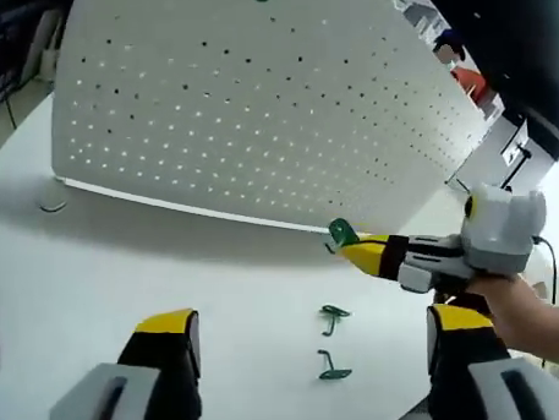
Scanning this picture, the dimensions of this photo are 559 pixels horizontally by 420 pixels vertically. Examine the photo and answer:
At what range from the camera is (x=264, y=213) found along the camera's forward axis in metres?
0.421

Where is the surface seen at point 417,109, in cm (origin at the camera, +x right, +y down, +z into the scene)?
(21.1, -15.4, 33.6)

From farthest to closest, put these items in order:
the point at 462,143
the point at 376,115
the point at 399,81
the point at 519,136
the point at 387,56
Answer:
the point at 519,136
the point at 462,143
the point at 376,115
the point at 399,81
the point at 387,56

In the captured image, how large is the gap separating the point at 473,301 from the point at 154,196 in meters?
0.412

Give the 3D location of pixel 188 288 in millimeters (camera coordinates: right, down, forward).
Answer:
(-111, 95, 289)

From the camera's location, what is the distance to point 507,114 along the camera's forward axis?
3.475 meters

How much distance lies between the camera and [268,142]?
1.064 ft

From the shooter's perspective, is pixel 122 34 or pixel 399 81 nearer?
pixel 122 34

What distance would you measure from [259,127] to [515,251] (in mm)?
303

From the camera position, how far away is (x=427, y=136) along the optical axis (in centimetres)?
38.3

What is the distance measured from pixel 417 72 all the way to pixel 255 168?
0.883 ft

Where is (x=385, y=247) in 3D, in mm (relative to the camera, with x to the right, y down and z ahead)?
(99, 37, 226)

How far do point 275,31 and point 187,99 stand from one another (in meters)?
0.120

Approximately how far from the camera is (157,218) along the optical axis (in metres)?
0.335

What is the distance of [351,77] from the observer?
0.915ft

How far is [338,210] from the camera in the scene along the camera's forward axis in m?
0.466

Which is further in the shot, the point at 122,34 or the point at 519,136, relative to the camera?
the point at 519,136

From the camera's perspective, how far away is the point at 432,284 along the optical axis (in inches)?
7.47

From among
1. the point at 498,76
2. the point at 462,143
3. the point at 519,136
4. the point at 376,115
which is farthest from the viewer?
the point at 498,76

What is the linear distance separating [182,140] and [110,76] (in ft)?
0.395

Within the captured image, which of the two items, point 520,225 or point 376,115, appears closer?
point 520,225

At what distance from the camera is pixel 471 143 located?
17.00 inches

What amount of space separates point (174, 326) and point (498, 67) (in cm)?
472.9
